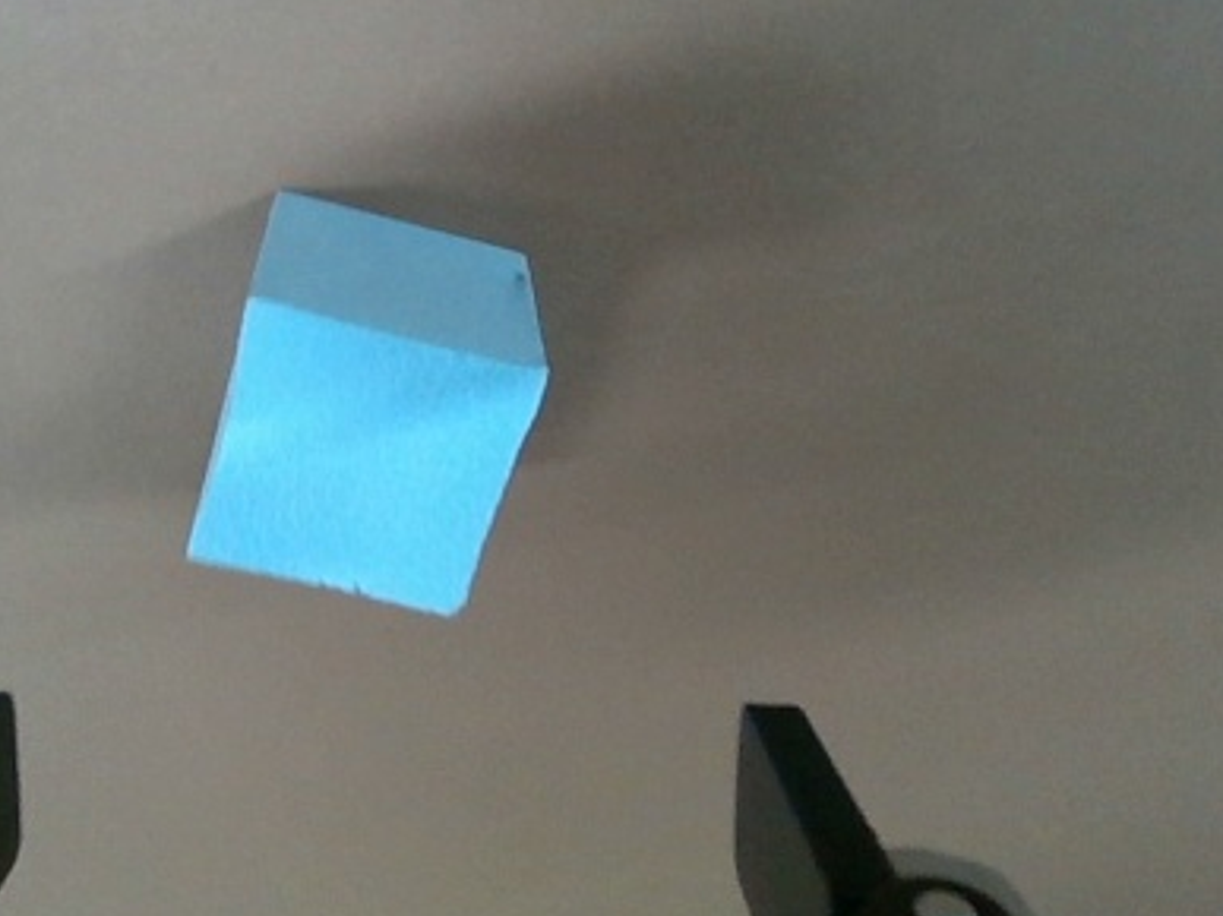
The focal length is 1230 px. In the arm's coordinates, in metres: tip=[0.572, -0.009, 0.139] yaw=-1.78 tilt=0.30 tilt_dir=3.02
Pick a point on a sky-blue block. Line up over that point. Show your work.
Sky-blue block: pixel (387, 390)
Going straight down, the gripper lands at: (388, 474)
Error right in the picture ≈ 0.000 m
Error up in the picture ≈ 0.019 m
Picture right, in the arm's axes = (cos(yaw), sin(yaw)) = (cos(-1.78), sin(-1.78)) = (-0.208, -0.978)
Picture up, in the arm's axes = (-sin(yaw), cos(yaw)) = (0.978, -0.208)
Move = error right · picture right + error up · picture up = 0.000 · (-0.208, -0.978) + 0.019 · (0.978, -0.208) = (0.019, -0.004) m
Goal = tip + move = (0.572, -0.009) + (0.019, -0.004) = (0.591, -0.013) m
Length of the move = √(0.019² + (-0.004)²) = 0.019 m
Lined up before the move (within 0.02 m)? 0.019 < 0.02, so yes
